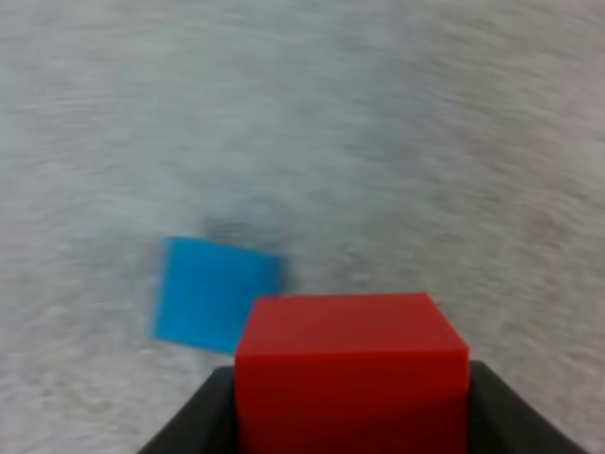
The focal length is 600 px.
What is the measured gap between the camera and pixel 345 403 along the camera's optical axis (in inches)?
3.84

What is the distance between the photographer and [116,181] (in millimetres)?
272

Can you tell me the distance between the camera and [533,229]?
0.827 feet

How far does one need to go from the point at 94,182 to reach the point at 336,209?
0.109m

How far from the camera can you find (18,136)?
277mm

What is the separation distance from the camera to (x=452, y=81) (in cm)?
25.7

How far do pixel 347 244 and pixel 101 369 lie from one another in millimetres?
123

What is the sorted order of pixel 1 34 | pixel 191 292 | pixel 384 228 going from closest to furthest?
pixel 191 292, pixel 384 228, pixel 1 34

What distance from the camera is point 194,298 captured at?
238mm

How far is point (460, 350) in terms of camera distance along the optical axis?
0.316 ft

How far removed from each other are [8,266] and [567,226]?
24.5 centimetres

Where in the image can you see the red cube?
[351,369]

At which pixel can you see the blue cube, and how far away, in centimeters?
(213,293), 23.6 centimeters

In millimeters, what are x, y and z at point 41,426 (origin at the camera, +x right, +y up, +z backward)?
(-116, -89, -271)

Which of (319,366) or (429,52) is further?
(429,52)

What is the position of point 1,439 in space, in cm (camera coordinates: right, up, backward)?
(-13.5, -9.6, -27.3)

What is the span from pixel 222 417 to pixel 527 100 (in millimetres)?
210

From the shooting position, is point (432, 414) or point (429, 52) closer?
point (432, 414)

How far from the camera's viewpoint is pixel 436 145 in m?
0.257
